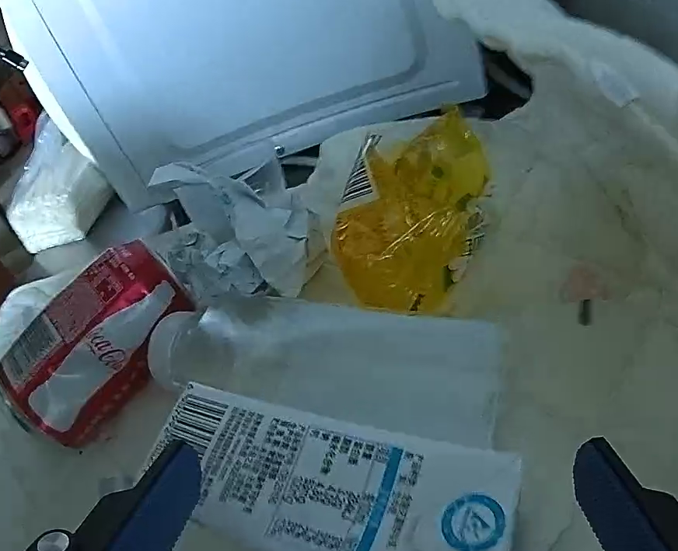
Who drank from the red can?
The photo can't show who, if anyone, drank from the can.
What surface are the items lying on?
A stained, cream-coloured surface
Let me know the depth of the white milk carton at <354, 506>. A rough figure will do.
11 cm.
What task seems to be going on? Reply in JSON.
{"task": "picking up or sorting trash"}
